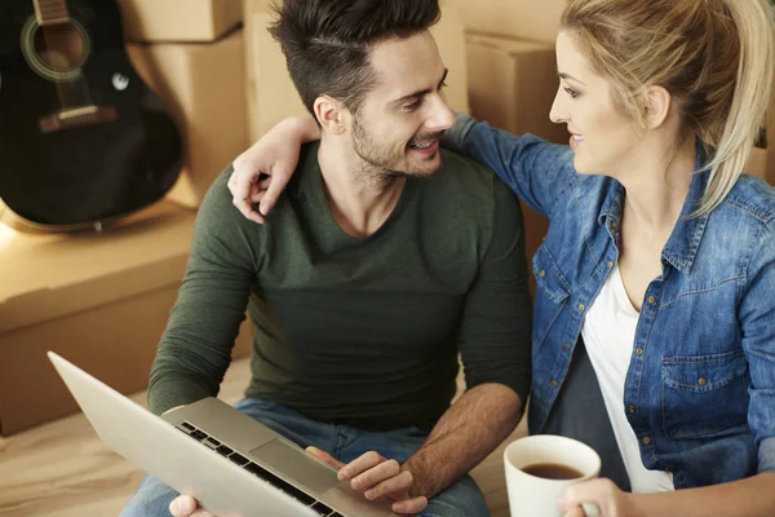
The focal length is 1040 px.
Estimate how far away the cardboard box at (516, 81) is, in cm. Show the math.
Edge pixels: (515, 38), (516, 134)
Real size ≈ 20.6 cm
Apparent size = √((516 - 515)² + (134 - 38)²) = 96 px
Distance = focal length · real size / apparent size = 1040 · 20.6 / 96 = 223.2 cm
